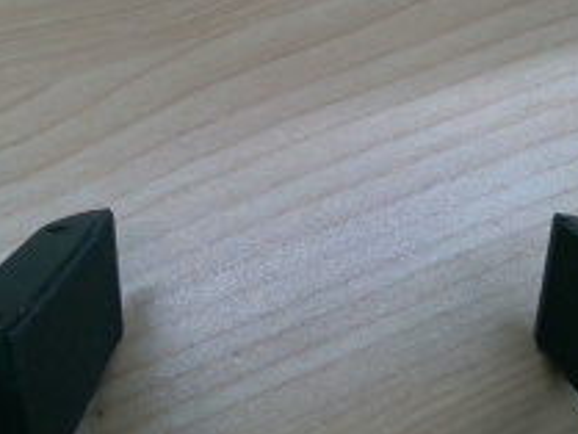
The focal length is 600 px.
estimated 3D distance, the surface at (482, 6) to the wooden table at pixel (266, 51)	54 mm
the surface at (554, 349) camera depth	100 mm
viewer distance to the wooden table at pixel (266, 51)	136 mm
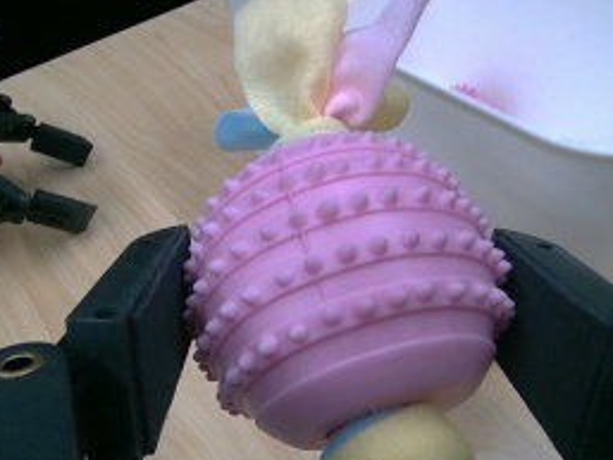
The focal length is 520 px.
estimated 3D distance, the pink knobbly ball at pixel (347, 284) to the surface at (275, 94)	59 mm
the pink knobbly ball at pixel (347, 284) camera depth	77 mm
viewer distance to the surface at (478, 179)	199 mm
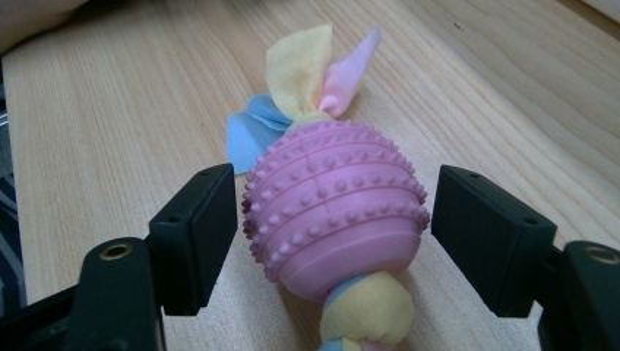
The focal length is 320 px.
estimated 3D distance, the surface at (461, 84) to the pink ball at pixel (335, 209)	125 mm
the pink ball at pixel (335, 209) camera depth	75 mm
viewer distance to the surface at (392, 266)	80 mm
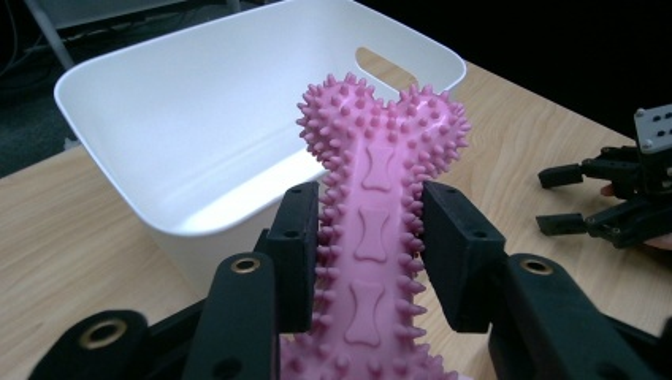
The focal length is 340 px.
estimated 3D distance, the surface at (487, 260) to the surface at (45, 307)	336 mm
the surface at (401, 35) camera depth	303 mm
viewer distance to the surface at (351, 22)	333 mm
